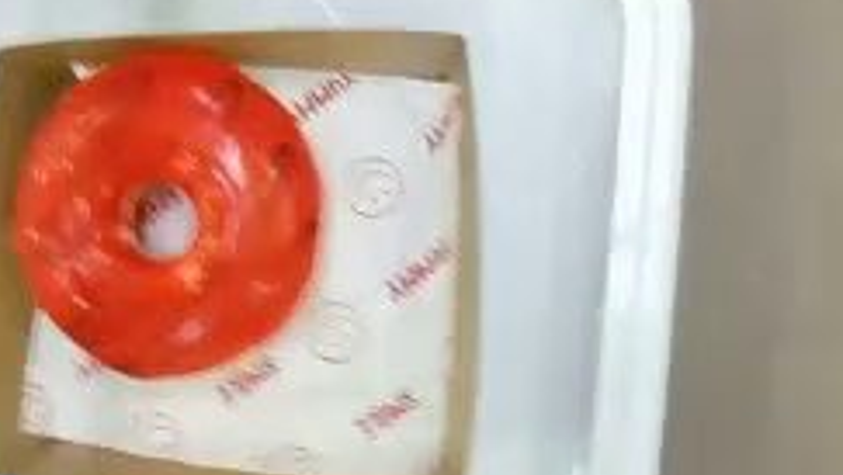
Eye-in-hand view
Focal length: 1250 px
- Estimate the red donut's real width, not how big it looks in the image.
A. 0.196 m
B. 0.293 m
C. 0.132 m
D. 0.088 m
- D.
- Let me know the depth of the red donut.
A. 0.245 m
B. 0.175 m
C. 0.343 m
D. 0.125 m
- C.
